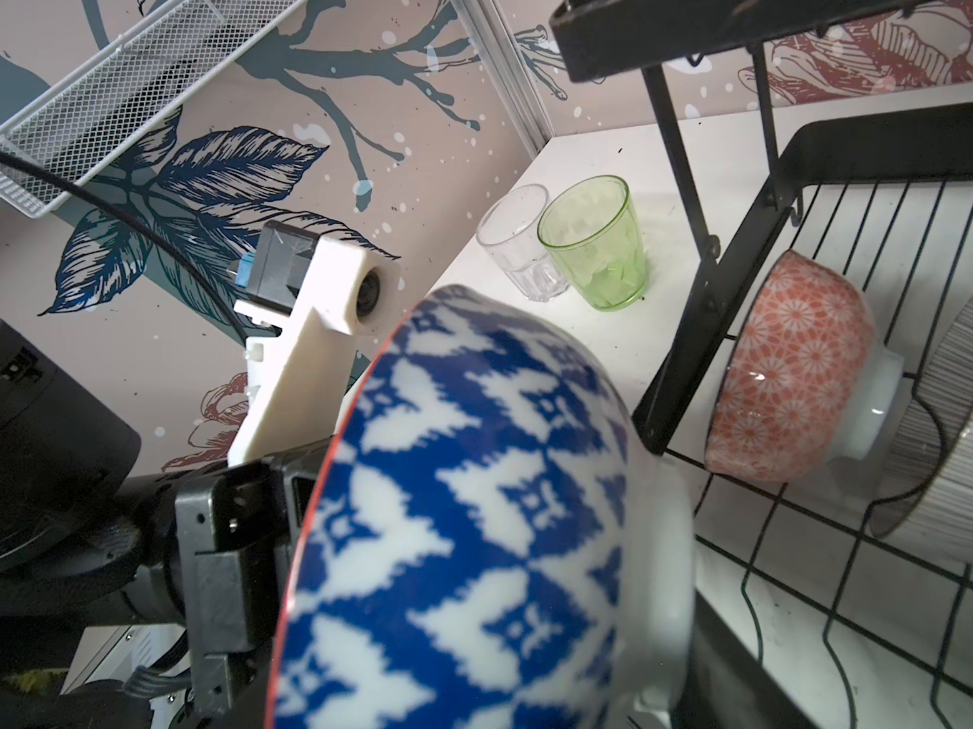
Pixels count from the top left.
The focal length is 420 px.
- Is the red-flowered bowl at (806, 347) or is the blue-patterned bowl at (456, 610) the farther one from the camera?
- the red-flowered bowl
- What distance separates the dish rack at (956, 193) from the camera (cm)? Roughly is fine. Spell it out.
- twenty-eight centimetres
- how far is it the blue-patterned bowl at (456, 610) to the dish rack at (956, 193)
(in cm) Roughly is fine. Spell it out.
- thirty-nine centimetres
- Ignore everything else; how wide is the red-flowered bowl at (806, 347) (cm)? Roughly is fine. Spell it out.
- seven centimetres
